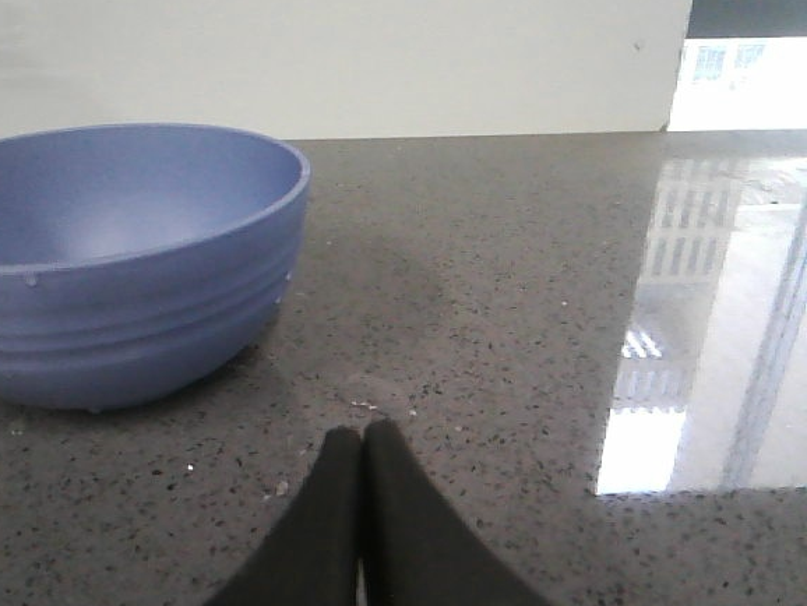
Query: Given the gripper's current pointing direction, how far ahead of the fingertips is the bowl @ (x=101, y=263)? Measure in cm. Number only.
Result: 7.0
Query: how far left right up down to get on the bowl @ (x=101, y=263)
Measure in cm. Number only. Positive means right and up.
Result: [-6.8, 1.5]
